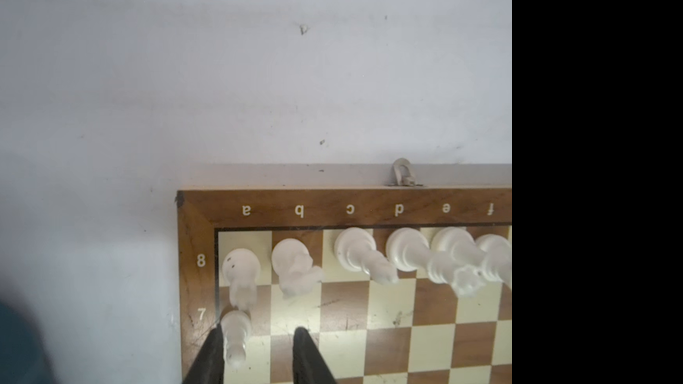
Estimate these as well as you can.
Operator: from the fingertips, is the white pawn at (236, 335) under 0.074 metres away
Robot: Yes.
